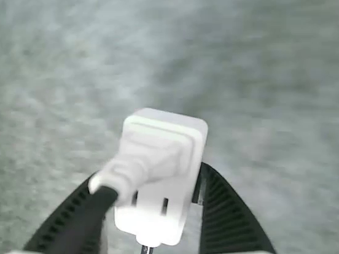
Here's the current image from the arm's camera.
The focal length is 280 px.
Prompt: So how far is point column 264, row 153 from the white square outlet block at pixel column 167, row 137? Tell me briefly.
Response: Looks like 3.4 in.

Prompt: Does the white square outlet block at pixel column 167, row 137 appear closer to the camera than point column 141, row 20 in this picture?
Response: yep

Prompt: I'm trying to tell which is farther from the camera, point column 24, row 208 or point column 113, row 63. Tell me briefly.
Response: It's point column 24, row 208.

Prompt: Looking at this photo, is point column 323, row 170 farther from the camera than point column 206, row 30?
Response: yep

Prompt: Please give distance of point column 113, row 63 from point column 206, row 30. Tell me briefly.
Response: It comes to 2.1 in.

